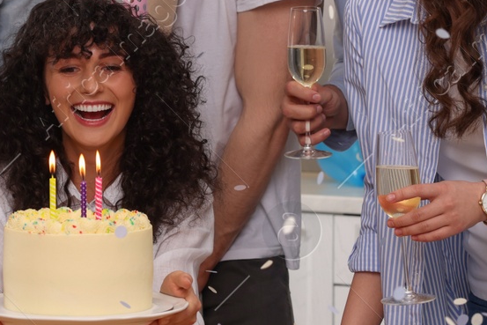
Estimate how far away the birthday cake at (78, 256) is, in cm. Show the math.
Edge pixels: (3, 261), (152, 261)
Actual span ≈ 18.1 cm
Span in pixels = 152 - 3 = 149 px
Focal length ≈ 1290 px
Depth = focal length · actual span / span in pixels = 1290 · 18.1 / 149 = 156.7 cm
